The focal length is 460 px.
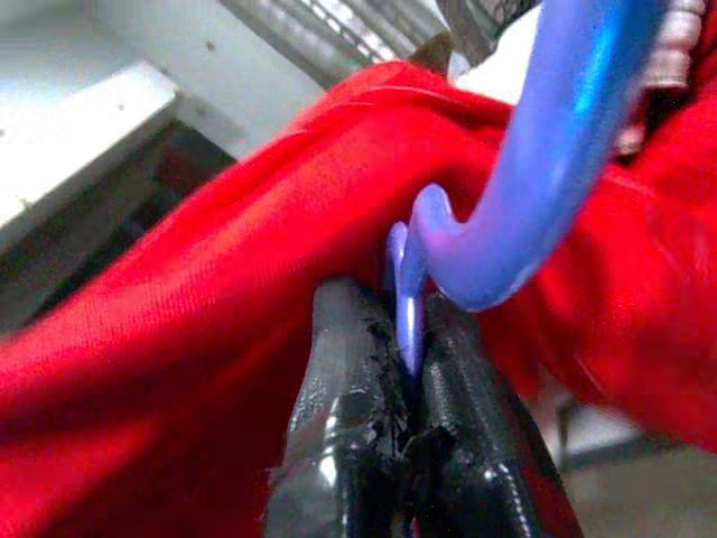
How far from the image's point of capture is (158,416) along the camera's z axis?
98mm

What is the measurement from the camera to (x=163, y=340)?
0.088 meters

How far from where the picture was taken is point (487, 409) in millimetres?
61

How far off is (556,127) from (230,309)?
0.224 ft

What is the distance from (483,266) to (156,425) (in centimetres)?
8.2

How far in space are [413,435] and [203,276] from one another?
5.1cm

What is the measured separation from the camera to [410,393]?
0.067 m

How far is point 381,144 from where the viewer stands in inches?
3.87

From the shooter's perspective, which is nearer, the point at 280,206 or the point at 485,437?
the point at 485,437

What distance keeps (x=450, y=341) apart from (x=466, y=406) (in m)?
0.012

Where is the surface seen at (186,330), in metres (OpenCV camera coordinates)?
(-0.034, 0.012, 0.088)

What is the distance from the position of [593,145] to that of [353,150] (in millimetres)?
63

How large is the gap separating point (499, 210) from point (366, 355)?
0.090 feet

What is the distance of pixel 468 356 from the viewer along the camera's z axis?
0.223 ft

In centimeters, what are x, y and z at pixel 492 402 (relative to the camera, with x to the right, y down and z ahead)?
(1.8, 1.8, 6.2)

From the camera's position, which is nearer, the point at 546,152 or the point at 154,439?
the point at 546,152

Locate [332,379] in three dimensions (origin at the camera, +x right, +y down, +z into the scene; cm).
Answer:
(-0.4, 1.5, 6.2)

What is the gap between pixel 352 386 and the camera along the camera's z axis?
0.197 feet

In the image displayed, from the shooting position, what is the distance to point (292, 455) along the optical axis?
2.25 inches

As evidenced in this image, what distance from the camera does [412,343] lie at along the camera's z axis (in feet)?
0.234

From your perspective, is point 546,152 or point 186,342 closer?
point 546,152
